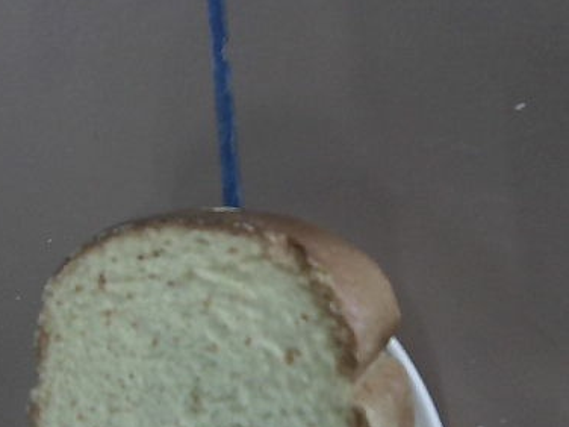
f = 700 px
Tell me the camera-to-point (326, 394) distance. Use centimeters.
14.4
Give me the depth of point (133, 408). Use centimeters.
16.8
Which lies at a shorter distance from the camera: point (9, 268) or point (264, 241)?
point (264, 241)
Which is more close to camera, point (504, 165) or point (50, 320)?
point (50, 320)
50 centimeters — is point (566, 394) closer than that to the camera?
Yes.
